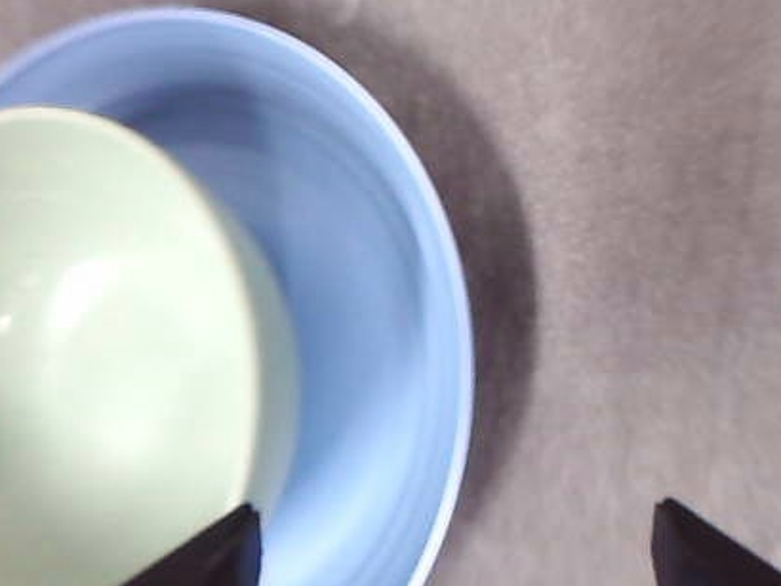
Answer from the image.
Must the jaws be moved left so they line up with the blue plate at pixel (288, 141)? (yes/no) yes
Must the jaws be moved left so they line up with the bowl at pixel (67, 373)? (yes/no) yes
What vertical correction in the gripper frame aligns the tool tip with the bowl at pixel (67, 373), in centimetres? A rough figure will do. 4 down
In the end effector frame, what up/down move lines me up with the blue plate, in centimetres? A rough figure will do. 3 up
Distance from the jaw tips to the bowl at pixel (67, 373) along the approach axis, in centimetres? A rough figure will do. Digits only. 14
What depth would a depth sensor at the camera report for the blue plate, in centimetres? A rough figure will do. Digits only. 25
